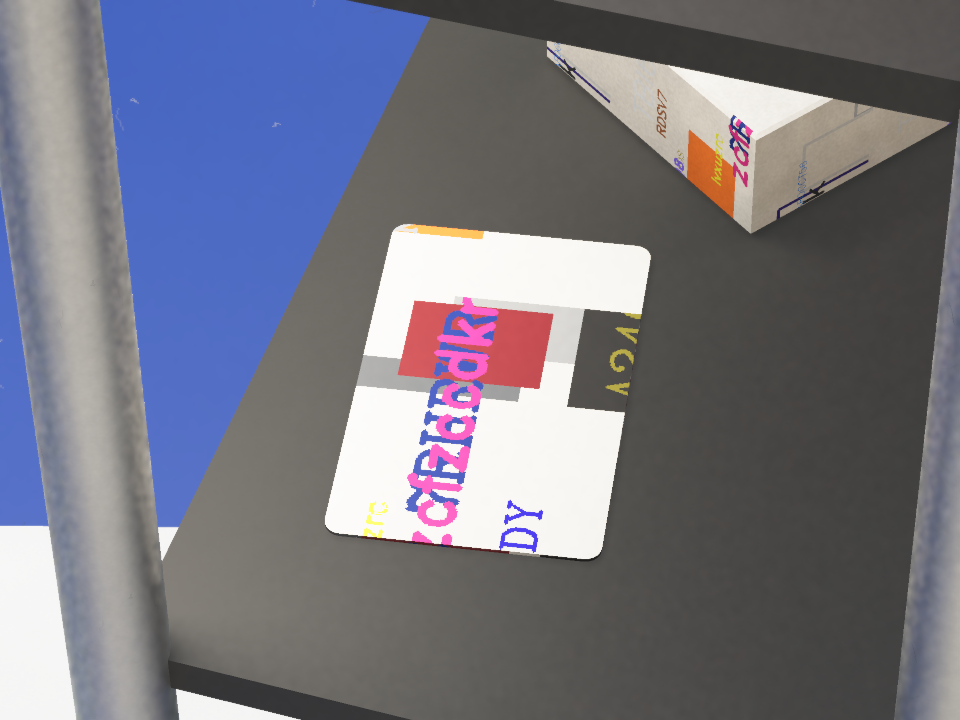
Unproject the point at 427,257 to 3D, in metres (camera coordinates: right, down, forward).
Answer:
(-0.011, -0.021, 0.784)

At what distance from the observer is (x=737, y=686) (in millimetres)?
706

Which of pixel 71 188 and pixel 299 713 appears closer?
pixel 71 188

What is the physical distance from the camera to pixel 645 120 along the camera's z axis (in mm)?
803

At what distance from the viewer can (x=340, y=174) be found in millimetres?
1083

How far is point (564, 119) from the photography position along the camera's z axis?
81.4 centimetres

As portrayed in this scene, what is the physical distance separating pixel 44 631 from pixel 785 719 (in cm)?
31.2

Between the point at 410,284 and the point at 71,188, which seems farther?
the point at 410,284

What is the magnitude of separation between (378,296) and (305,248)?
0.29 m

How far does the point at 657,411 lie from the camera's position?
75.5cm

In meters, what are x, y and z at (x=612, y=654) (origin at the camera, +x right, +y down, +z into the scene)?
(0.025, 0.055, 0.712)

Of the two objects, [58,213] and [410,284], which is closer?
[58,213]

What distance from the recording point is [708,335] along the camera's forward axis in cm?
76.9

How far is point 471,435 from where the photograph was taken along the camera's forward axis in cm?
75.0

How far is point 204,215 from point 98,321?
1.427 feet

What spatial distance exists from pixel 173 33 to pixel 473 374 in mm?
388

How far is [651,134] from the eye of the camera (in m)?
0.80
